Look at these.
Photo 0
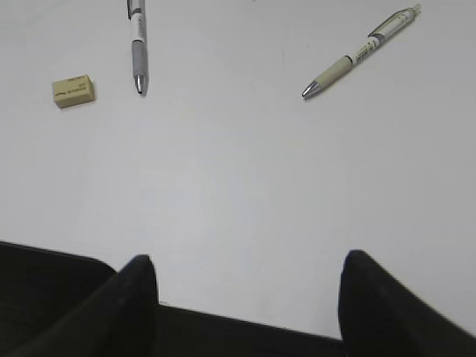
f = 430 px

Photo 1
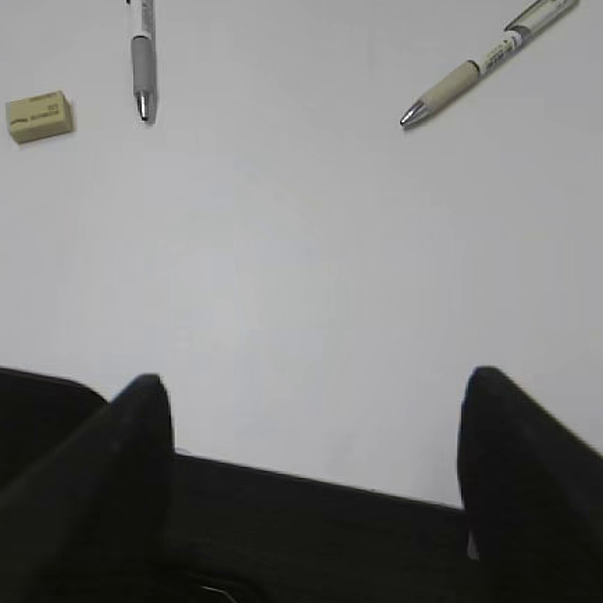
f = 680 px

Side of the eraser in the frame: left.
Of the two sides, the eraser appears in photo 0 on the left.
